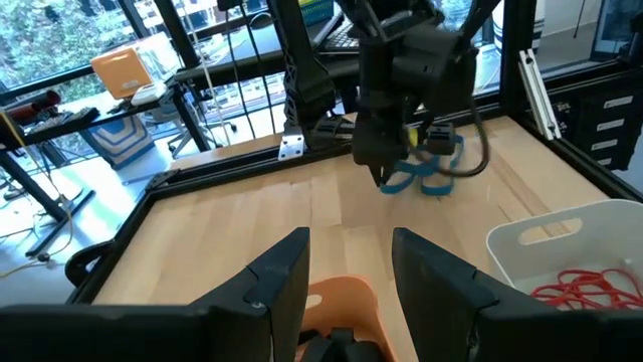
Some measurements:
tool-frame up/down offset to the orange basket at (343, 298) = down: 0.147 metres
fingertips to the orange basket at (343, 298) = 0.211 metres
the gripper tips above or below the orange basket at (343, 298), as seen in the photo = above
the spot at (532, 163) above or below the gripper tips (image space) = above
